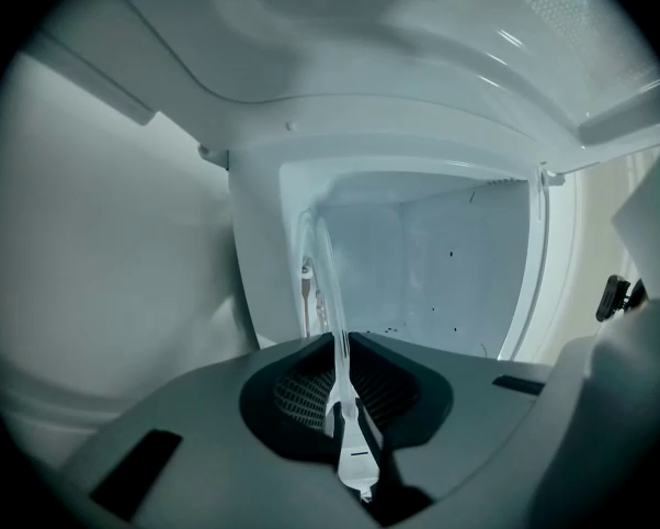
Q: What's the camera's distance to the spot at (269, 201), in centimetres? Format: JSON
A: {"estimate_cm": 9}
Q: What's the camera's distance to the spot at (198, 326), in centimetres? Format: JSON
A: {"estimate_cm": 8}
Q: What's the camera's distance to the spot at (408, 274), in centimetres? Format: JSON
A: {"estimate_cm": 31}
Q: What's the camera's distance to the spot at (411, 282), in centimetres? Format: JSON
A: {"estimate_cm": 31}
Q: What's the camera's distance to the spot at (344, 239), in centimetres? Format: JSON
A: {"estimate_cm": 31}
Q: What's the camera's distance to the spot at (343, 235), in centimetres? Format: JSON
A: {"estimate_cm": 30}
